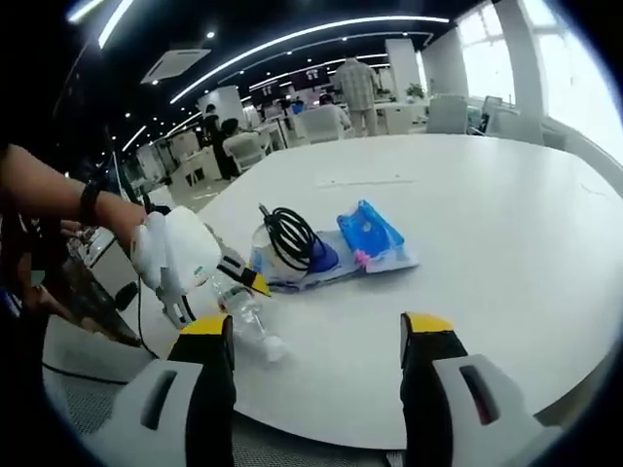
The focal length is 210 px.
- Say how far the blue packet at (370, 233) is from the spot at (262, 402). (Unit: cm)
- 28.4 cm
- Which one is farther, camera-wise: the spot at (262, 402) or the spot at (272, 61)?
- the spot at (272, 61)
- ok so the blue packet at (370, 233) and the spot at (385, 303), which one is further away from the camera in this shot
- the blue packet at (370, 233)
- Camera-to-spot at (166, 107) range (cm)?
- 378.6 cm
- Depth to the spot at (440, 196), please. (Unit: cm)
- 41.9 cm
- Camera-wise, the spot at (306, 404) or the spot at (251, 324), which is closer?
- the spot at (306, 404)
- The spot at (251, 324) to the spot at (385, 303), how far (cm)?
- 17.8 cm
